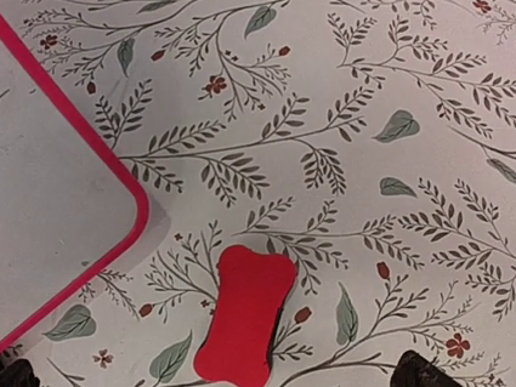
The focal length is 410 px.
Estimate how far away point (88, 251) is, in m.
0.199
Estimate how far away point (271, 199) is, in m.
0.229
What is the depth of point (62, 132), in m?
0.165
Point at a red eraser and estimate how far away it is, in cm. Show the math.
Position in the image: (244, 314)
Opposite edges: (215, 310), (277, 326)
Span in the image = sqrt((277 - 215)^2 + (326 - 310)^2) = 64 px
True span: about 3.1 cm
Distance = focal length * true span / span in the image = 410 * 3.1 / 64 = 19.9 cm
